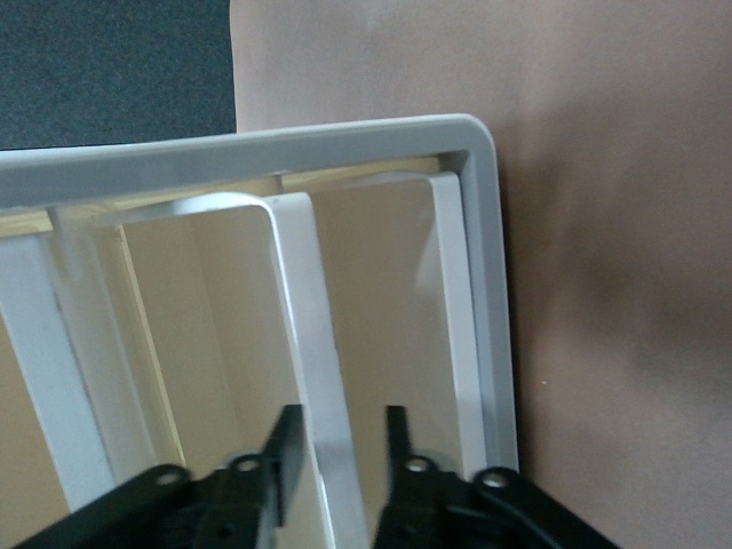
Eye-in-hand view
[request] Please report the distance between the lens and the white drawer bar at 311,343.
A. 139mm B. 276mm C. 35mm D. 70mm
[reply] A
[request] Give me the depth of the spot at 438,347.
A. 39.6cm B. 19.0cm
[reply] B
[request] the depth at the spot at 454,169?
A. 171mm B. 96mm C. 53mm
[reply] A
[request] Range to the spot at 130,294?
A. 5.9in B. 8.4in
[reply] B
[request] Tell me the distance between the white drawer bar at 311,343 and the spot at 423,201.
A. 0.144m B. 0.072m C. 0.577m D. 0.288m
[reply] B
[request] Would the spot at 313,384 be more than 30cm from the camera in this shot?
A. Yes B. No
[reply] B
